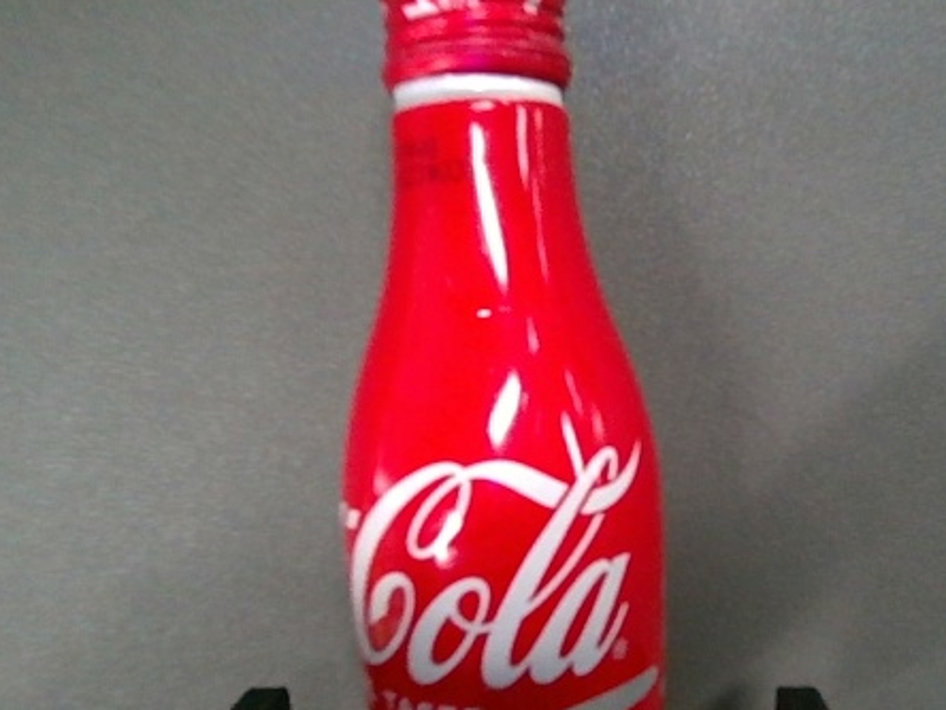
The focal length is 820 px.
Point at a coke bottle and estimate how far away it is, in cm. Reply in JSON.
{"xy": [503, 495], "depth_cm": 10.8}
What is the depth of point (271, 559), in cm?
16.5
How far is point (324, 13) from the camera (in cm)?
15.1
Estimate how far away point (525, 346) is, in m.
0.111
